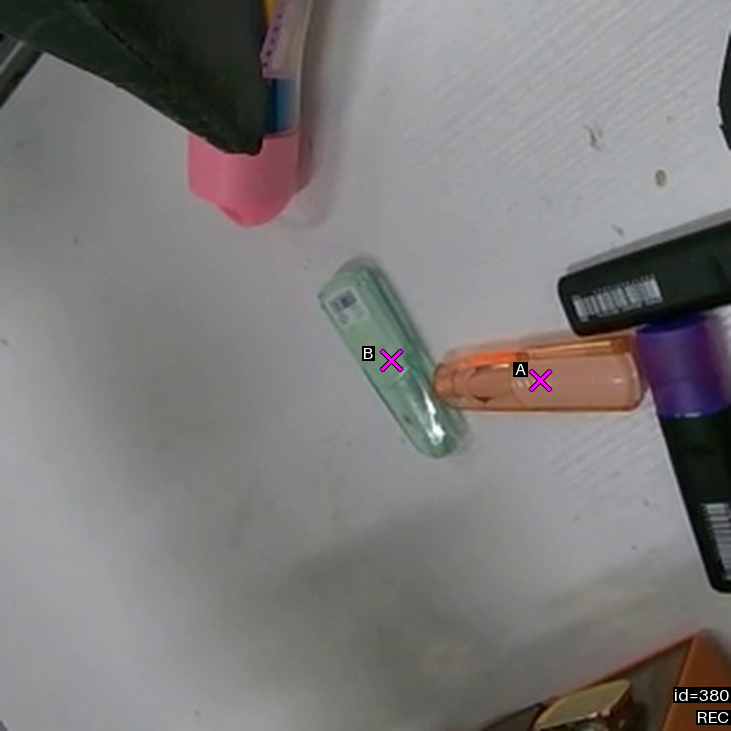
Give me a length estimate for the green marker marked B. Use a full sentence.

The object referred to as the green marker marked B is roughly 87 mm long.

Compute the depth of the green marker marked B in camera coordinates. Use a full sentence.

The camera sees the green marker marked B at a depth of 371 mm.

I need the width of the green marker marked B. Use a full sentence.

In reality, the green marker marked B is 27 mm wide.

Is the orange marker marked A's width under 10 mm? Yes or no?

no

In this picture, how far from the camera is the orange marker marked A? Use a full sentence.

Relative to the camera, the orange marker marked A sits at a depth of 343 mm.

